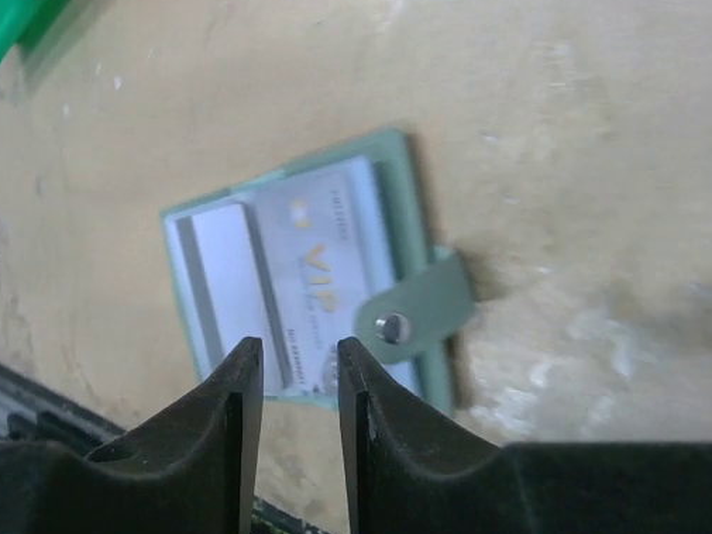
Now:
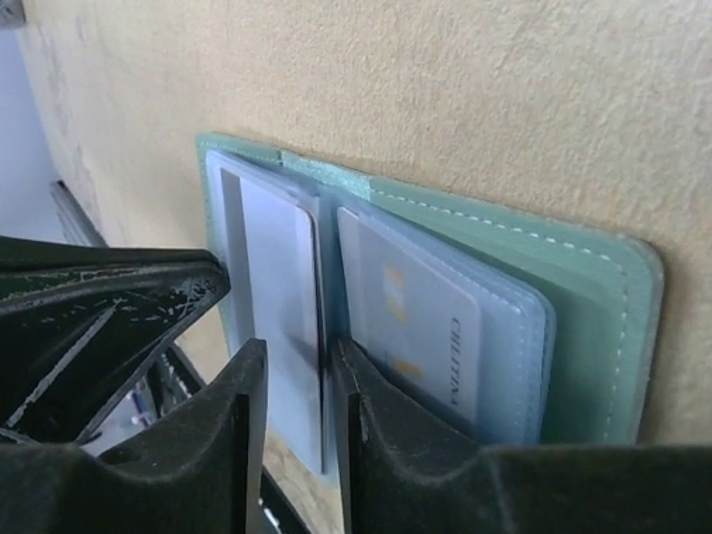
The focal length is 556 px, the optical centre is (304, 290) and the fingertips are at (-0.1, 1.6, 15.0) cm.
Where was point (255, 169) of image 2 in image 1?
[206, 204]
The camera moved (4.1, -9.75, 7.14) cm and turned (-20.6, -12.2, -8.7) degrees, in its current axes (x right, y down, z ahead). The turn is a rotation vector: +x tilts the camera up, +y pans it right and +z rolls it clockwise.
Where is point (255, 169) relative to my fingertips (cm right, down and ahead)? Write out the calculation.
Same point in image 1: (206, 204)
Lens distortion: small
Without the rotation = (206, 204) rotated by (20.6, 12.2, 8.7) degrees = (354, -27)
Shift in y = -27 − 169 = -196 px
Pixels from centre = -27 − 290 = -317 px
Depth = (focal length × move down − pixels from centre × move ahead) / shift = (556 × (-9.75) − (-317) × 7.14) / (-196) = (-5421 − (-2263.38)) / (-196) = -3157.62 / (-196) = 16.1 cm
Right of the camera = (x − centre x) × depth / focal length = (255 − 304) × 16.1 / 556 = -1.4 cm
Down from the camera = (y − centre y) × depth / focal length = (169 − 290) × 16.1 / 556 = -3.5 cm
From the fingertips = (right, down, depth) − fingertips = (-1.4, -3.5, 16.1) − (-0.1, 1.6, 15.0) = (-1.3, -5.1, 1.1) cm
Between the fingers? no
